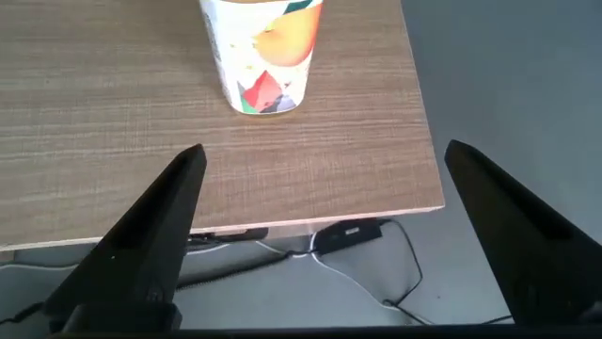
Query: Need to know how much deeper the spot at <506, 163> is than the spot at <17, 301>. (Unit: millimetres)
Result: ~292 mm
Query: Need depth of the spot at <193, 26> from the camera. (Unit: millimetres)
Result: ~243 mm
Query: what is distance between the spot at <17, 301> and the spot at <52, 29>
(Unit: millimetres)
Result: ~859 mm
